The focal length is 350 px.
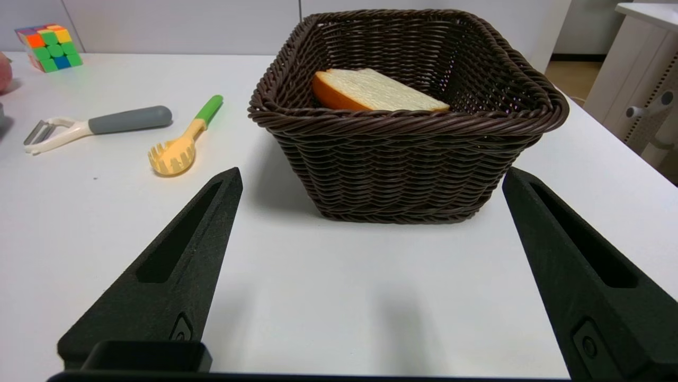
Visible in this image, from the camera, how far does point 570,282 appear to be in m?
0.086

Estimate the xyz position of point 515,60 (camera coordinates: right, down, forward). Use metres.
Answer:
(0.142, -0.110, 0.281)

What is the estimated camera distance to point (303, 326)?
8.47 inches

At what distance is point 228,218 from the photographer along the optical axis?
11.5 cm

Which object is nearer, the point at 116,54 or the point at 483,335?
the point at 483,335

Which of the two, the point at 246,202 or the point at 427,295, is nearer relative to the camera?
the point at 427,295

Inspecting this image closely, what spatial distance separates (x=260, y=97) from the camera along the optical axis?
0.224 metres

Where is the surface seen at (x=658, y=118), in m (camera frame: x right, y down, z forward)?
(0.986, -0.239, 1.065)

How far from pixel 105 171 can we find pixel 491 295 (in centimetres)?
36.6

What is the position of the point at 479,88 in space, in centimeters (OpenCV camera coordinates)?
(13.2, -10.3, 33.1)

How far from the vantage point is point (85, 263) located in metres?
0.250

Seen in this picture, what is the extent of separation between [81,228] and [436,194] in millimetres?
284

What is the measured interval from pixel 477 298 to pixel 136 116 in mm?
399

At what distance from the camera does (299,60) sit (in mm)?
309

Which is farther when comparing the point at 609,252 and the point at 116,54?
the point at 116,54

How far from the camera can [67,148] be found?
37.2 cm

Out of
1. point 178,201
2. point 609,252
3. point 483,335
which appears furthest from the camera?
point 178,201

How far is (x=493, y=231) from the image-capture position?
28.5cm

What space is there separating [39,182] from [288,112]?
280 mm

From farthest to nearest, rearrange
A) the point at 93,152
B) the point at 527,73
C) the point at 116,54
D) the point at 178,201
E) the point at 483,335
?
the point at 116,54 > the point at 93,152 > the point at 178,201 > the point at 527,73 > the point at 483,335

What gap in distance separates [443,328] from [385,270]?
2.19 inches

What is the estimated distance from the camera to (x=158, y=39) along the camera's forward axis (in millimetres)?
643

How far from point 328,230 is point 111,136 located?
29.5cm
